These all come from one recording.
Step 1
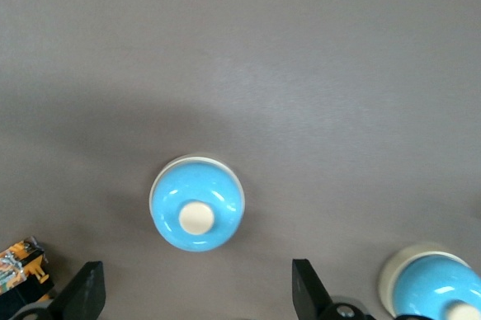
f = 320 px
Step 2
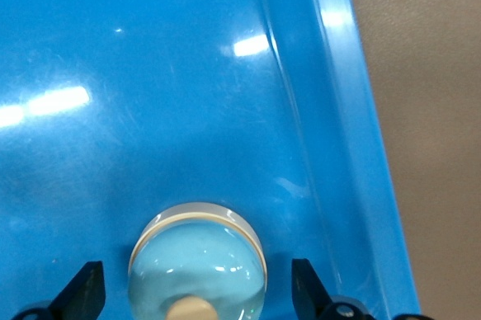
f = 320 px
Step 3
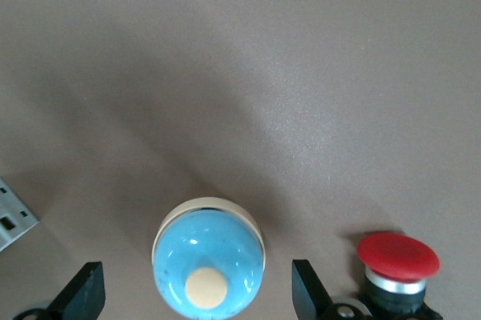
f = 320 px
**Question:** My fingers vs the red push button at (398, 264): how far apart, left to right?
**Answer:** Right by 10.0 cm.

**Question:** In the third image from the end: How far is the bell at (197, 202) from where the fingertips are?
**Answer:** 3.8 cm.

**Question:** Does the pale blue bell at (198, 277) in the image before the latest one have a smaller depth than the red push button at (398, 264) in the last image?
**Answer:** Yes.

